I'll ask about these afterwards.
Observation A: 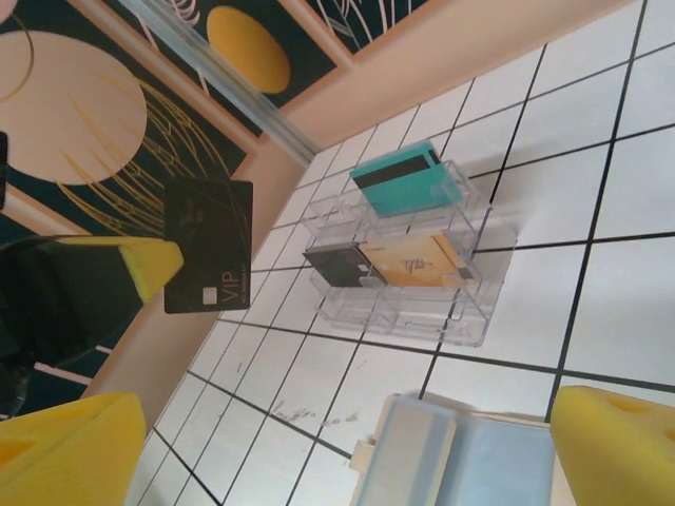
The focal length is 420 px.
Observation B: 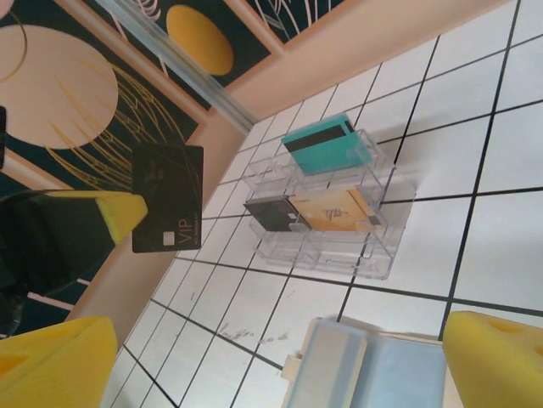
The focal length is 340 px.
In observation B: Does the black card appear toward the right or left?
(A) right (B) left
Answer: B
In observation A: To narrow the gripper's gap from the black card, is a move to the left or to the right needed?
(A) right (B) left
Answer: B
